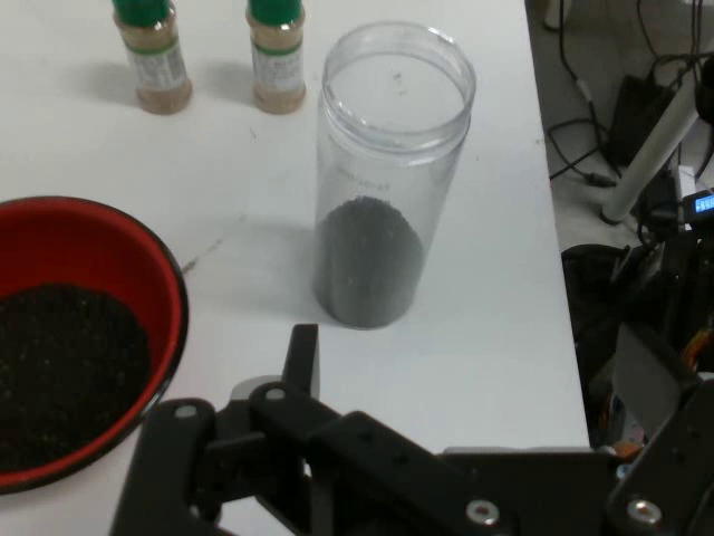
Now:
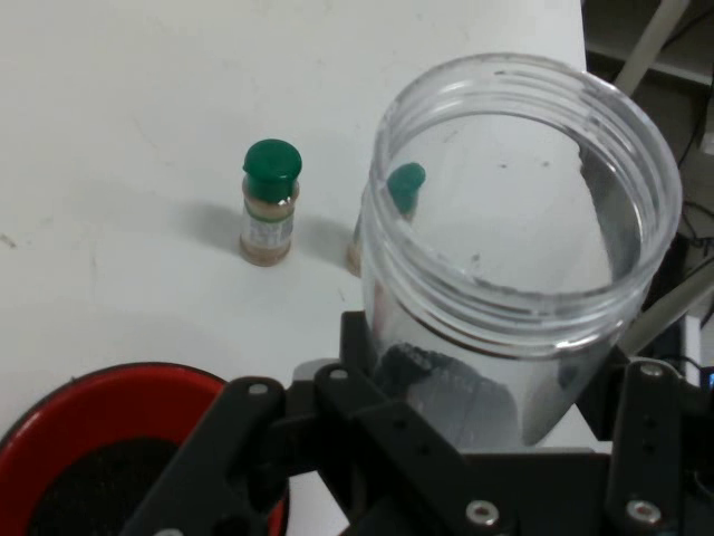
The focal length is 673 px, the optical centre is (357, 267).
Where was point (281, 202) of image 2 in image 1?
[157, 26]
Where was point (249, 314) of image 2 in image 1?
[154, 163]
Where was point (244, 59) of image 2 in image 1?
out of view
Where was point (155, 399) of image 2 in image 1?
[44, 240]
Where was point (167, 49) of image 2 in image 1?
out of view
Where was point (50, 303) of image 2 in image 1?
out of view
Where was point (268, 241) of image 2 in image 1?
[159, 81]
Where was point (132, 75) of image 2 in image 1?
out of view
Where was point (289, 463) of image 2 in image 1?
on the gripper
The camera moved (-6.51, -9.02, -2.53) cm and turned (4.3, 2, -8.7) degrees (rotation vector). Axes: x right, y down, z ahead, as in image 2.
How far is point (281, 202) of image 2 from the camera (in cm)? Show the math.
Same point in image 1: (157, 26)
Lens distortion: small
With the camera's turn undone = (157, 26) rotated by (-4.3, -2, 8.7) degrees = (171, 51)
Shift in y = 51 - 202 = -151 px
Pixels from centre = 51 - 267 = -216 px
Depth = (focal length * move down - pixels from centre * move ahead) / shift = (673 * (-9.02) - (-216) * (-2.53)) / (-151) = (-6070.46 - 546.48) / (-151) = -6616.94 / (-151) = 43.8 cm
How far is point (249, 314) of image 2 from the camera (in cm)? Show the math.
Same point in image 1: (154, 163)
Lens distortion: small
With the camera's turn undone = (154, 163) rotated by (-4.3, -2, 8.7) degrees = (145, 182)
Shift in y = 182 - 314 = -132 px
Pixels from centre = 182 - 267 = -85 px
Depth = (focal length * move down - pixels from centre * move ahead) / shift = (673 * (-9.02) - (-85) * (-2.53)) / (-132) = (-6070.46 - 215.05) / (-132) = -6285.51 / (-132) = 47.6 cm
